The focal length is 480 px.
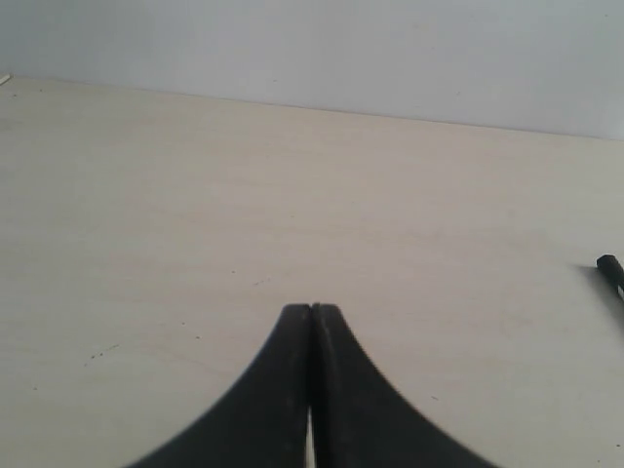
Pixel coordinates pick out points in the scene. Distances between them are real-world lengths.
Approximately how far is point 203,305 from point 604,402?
0.905 feet

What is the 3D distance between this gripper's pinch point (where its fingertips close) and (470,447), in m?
0.21

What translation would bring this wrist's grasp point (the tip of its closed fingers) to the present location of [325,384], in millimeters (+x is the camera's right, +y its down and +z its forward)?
(1, -2, -37)

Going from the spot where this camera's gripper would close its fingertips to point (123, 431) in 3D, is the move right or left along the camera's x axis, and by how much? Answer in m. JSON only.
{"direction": "left", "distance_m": 0.105}

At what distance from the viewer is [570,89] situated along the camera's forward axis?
2.050ft

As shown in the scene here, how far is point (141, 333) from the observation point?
325 mm

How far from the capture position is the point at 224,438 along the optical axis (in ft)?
0.21

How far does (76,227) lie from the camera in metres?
0.41

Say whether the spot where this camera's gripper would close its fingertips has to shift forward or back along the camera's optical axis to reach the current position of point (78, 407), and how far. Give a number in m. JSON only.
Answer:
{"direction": "forward", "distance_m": 0.159}

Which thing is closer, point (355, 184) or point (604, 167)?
point (355, 184)

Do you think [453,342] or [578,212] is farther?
[578,212]

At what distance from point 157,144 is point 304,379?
0.49 m

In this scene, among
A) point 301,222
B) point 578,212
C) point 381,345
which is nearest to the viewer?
point 381,345

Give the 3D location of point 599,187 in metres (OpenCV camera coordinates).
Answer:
(0.327, -0.028, 0.550)

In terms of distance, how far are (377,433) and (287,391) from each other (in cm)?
1.7

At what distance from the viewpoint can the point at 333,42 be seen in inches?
23.29

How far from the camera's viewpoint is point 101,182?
0.47 meters

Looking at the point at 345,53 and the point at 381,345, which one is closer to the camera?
the point at 381,345

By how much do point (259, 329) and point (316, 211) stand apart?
0.16 metres

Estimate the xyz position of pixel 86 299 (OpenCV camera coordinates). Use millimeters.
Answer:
(-159, 62, 345)

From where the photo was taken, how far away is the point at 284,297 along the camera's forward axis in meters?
0.36

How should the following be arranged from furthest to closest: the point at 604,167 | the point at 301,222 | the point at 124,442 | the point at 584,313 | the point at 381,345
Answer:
1. the point at 604,167
2. the point at 301,222
3. the point at 584,313
4. the point at 381,345
5. the point at 124,442

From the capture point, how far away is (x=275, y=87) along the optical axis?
24.99 inches

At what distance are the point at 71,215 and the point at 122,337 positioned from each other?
15.3cm

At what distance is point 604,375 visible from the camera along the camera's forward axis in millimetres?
329

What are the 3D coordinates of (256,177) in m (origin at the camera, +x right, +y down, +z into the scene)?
(-0.056, -0.036, 0.502)

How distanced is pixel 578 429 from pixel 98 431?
0.923ft
